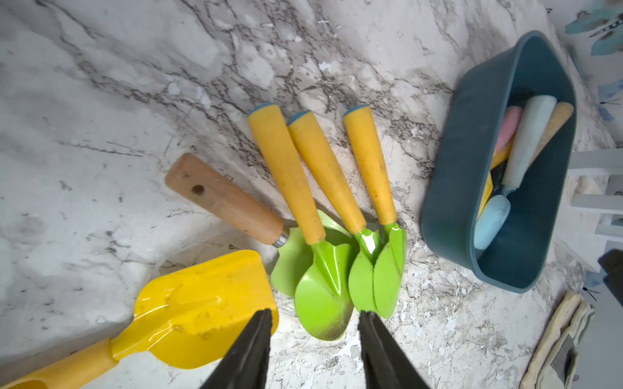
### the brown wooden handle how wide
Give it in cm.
About 2.2 cm

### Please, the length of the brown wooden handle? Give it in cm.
About 8.0 cm

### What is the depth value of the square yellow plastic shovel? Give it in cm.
About 15.4 cm

